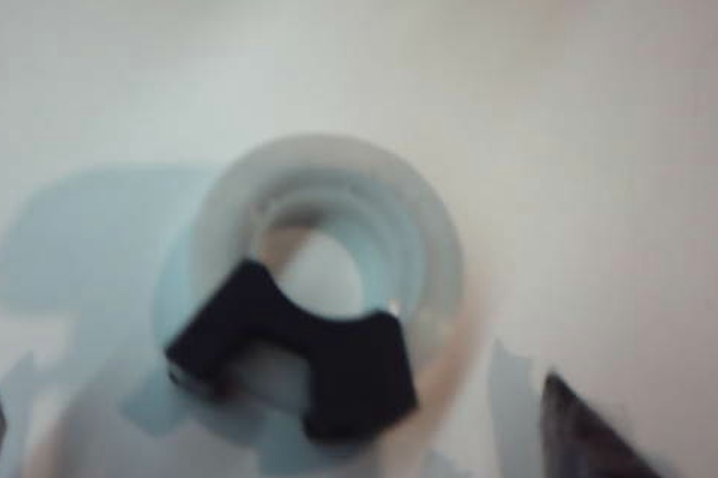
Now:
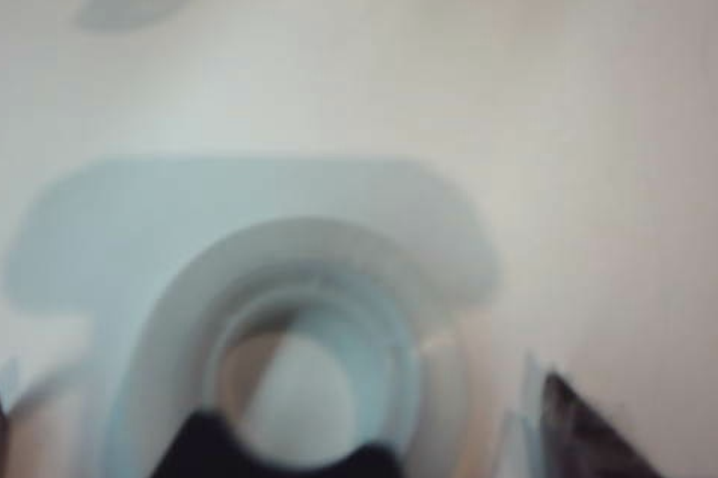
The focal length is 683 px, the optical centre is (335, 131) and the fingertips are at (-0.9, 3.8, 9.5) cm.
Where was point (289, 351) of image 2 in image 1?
[314, 244]
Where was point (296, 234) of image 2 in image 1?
[335, 149]
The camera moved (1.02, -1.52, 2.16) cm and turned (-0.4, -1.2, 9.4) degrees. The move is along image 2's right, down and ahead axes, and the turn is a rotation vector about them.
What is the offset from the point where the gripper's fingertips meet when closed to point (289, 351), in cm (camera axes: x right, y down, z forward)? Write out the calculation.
Same point in image 1: (314, 244)
Lens distortion: small
Corrected for the turn = (314, 244) rotated by (0.4, 1.2, -9.4) degrees = (347, 240)
Parallax in y = 240 - 351 = -111 px
Pixels from centre = 240 - 131 = 109 px
Depth = (focal length * move down - pixels from centre * move ahead) / parallax = (683 * (-1.52) - 109 * 2.16) / (-111) = (-1038.16 - 235.44) / (-111) = -1273.6 / (-111) = 11.5 cm
Right of the camera = (x - centre x) * depth / focal length = (289 - 335) * 11.5 / 683 = -0.8 cm
Down from the camera = (y - centre y) * depth / focal length = (351 - 131) * 11.5 / 683 = 3.7 cm
Offset = (right, down, depth) - fingertips = (-0.8, 3.7, 11.5) - (-0.9, 3.8, 9.5) = (0.1, -0.1, 2.0) cm
Is that point where the fingertips would close? no
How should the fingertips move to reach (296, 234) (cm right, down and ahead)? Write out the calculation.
Same point in image 1: (335, 149)
Lens distortion: small
Corrected for the turn = (335, 149) rotated by (0.4, 1.2, -9.4) degrees = (352, 143)
Parallax in y = 143 - 234 = -91 px
Pixels from centre = 143 - 131 = 12 px
Depth = (focal length * move down - pixels from centre * move ahead) / parallax = (683 * (-1.52) - 12 * 2.16) / (-91) = (-1038.16 - 25.92) / (-91) = -1064.08 / (-91) = 11.7 cm
Right of the camera = (x - centre x) * depth / focal length = (296 - 335) * 11.7 / 683 = -0.7 cm
Down from the camera = (y - centre y) * depth / focal length = (234 - 131) * 11.7 / 683 = 1.8 cm
Offset = (right, down, depth) - fingertips = (-0.7, 1.8, 11.7) - (-0.9, 3.8, 9.5) = (0.2, -2.0, 2.2) cm
Is that point where the fingertips would close? no
